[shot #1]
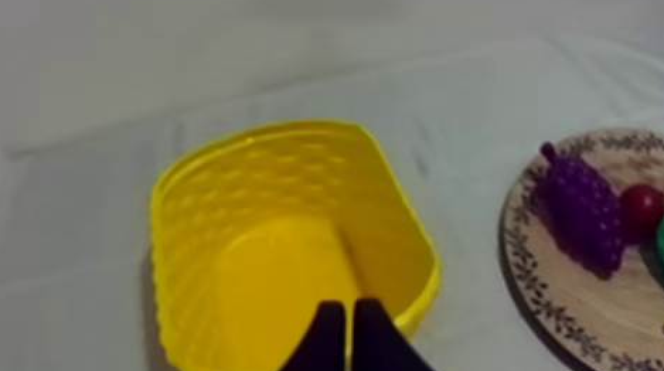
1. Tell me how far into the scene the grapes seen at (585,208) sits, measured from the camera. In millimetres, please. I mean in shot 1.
450
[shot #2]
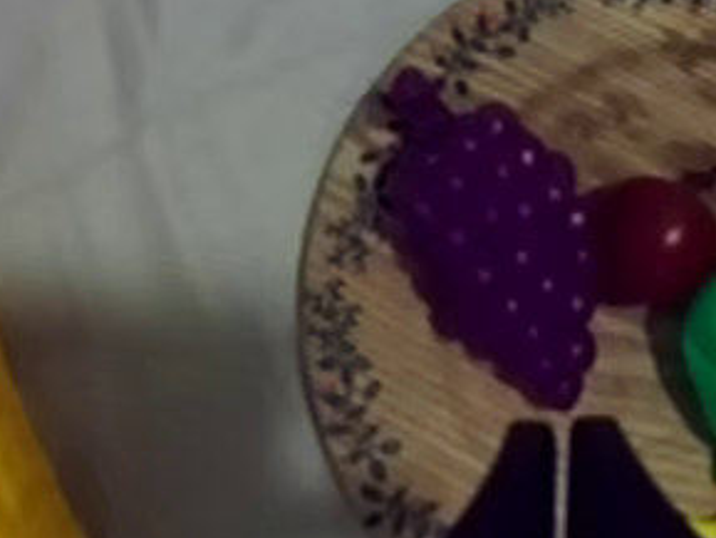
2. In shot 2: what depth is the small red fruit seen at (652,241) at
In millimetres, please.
344
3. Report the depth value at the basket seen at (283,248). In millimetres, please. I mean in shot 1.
519
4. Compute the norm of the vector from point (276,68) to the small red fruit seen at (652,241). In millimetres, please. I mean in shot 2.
174
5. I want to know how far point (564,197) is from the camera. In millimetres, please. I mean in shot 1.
464
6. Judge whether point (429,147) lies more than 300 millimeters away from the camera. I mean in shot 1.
yes
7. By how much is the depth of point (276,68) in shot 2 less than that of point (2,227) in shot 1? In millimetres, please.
180
